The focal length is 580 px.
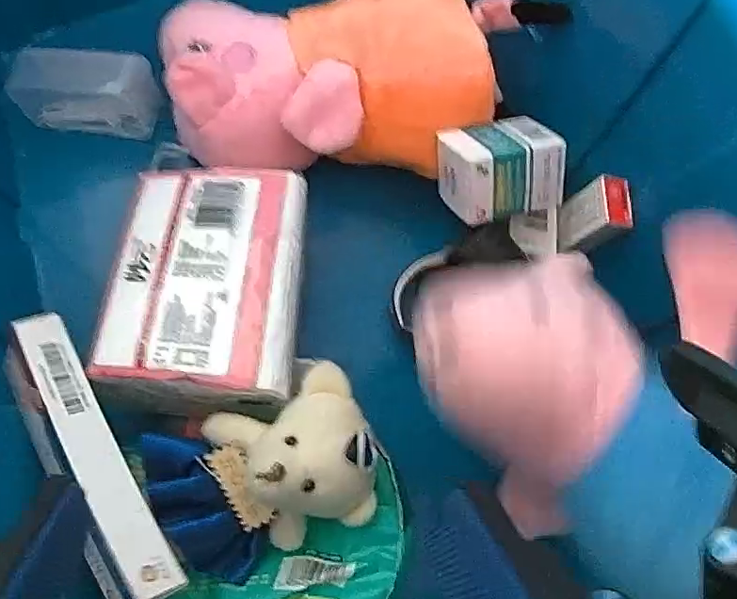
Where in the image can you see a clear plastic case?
(85, 89)

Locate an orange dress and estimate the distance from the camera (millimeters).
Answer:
(367, 69), 280 millimeters

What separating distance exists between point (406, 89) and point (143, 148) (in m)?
0.166

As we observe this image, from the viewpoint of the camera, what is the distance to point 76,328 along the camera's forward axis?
0.987ft

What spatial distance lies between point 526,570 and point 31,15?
424 mm

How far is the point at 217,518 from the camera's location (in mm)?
217

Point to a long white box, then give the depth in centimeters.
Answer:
(94,451), 21.7 centimeters

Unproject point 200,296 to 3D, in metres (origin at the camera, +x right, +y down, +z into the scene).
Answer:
(-0.073, -0.002, 0.246)

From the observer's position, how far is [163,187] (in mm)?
277

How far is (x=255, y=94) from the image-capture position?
280 mm

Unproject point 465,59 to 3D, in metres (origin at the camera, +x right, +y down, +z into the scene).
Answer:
(0.054, -0.123, 0.280)

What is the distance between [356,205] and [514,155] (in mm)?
106

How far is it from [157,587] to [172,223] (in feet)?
0.545

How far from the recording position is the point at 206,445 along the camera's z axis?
0.232 metres

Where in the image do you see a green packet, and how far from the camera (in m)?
(311, 592), 0.216 m

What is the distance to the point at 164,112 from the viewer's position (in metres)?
0.340

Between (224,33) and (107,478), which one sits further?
(224,33)

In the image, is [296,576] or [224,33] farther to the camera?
[224,33]

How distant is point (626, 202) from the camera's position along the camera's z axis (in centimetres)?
28.2

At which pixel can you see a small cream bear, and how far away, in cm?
(311, 451), 21.1 cm

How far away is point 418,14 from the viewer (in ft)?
0.927

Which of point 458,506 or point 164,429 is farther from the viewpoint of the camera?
point 164,429
